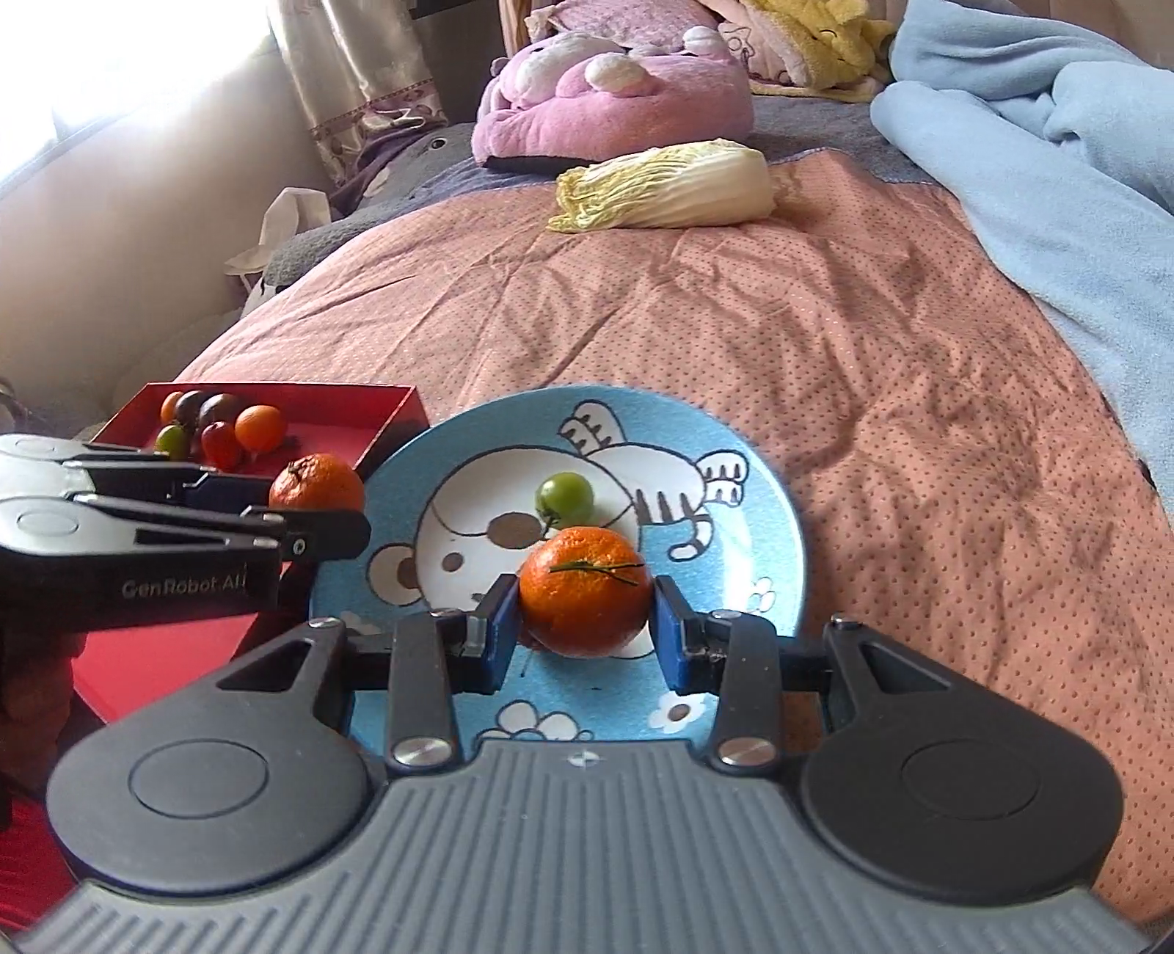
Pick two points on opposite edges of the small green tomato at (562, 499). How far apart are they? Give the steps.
Actual size ≈ 2.6 cm
Endpoints: (535, 503), (594, 496)
Size in pixels = √((594 − 535)² + (503 − 496)²) = 59 px
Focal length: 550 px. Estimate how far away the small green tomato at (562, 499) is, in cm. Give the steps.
Depth = focal length × actual size / size in pixels = 550 × 2.6 / 59 = 24.2 cm
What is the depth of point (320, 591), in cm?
21.0
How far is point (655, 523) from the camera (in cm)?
24.7
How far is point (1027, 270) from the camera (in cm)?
27.0
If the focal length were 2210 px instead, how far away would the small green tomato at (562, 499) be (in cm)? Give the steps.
Depth = focal length × actual size / size in pixels = 2210 × 2.6 / 59 = 97.4 cm
